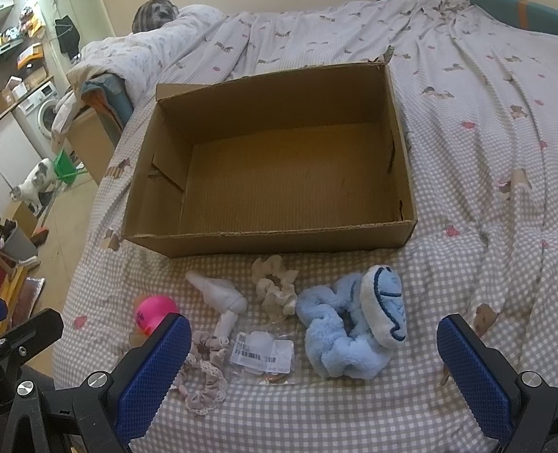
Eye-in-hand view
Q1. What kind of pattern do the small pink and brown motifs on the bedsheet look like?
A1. Floral

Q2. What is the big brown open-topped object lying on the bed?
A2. It is an empty cardboard box.

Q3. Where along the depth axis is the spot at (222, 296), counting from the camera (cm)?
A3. 26.8

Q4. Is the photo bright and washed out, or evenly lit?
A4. Evenly lit

